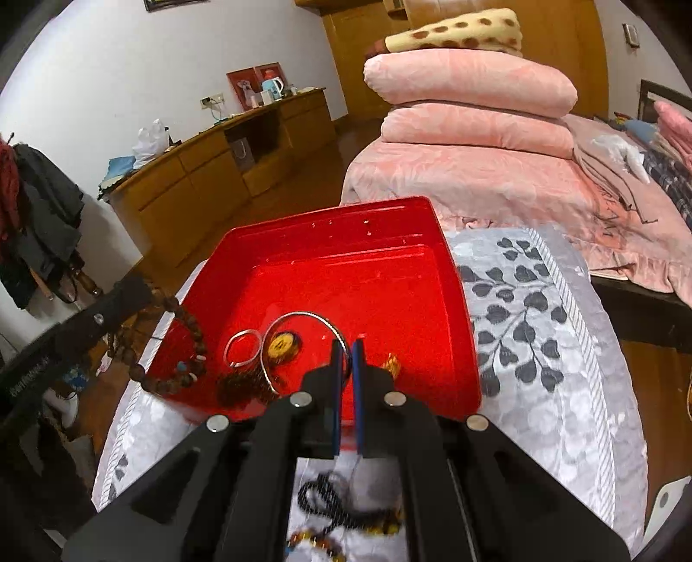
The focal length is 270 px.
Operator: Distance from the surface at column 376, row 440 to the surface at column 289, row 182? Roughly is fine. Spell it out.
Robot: Two thousand seventy-one millimetres
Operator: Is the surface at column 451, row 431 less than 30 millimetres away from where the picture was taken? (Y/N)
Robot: N
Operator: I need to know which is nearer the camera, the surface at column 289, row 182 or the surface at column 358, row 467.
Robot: The surface at column 358, row 467
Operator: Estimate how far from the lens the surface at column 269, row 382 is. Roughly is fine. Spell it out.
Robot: Two hundred eighteen millimetres
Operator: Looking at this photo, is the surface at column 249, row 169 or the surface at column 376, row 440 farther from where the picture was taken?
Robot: The surface at column 249, row 169
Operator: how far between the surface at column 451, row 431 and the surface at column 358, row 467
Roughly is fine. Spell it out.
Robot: One hundred twenty-six millimetres
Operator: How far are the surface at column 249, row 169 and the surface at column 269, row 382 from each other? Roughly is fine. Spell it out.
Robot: One thousand eight hundred eighty-two millimetres
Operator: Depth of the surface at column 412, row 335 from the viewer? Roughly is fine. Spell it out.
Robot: Two hundred twenty-nine millimetres
